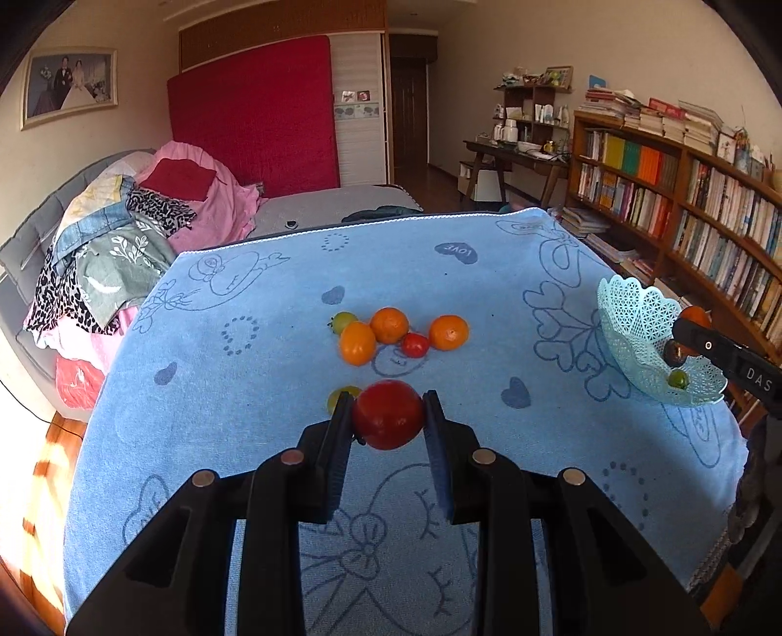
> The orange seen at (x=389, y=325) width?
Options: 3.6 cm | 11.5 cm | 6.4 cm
3.6 cm
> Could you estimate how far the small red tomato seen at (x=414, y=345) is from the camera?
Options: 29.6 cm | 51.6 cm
29.6 cm
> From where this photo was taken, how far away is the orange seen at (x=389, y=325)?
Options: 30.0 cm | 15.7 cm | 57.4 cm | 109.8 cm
30.0 cm
